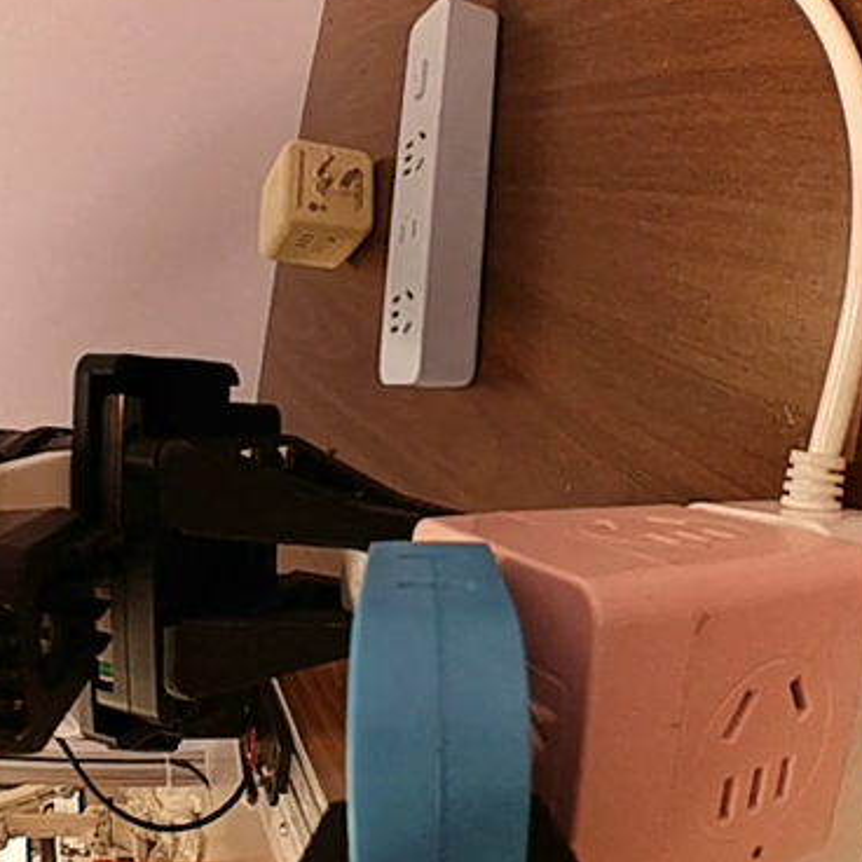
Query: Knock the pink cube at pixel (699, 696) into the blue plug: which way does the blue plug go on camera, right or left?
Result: left
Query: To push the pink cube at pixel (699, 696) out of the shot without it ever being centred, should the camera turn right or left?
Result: left
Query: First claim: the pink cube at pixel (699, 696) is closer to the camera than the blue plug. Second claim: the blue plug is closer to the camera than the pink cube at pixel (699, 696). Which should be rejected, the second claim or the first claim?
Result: the first claim
